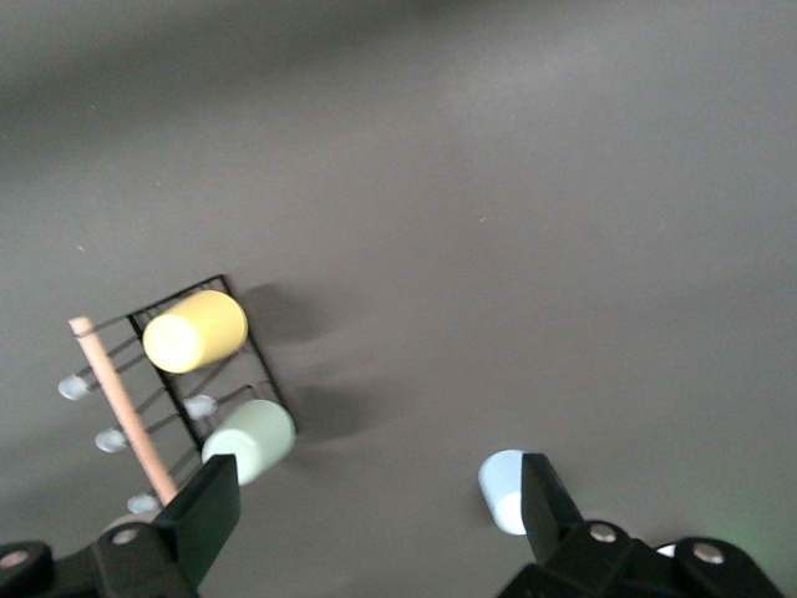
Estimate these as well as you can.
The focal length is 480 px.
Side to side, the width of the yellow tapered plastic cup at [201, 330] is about 6.9 cm.
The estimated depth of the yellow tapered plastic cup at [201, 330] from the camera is 46.6 cm.
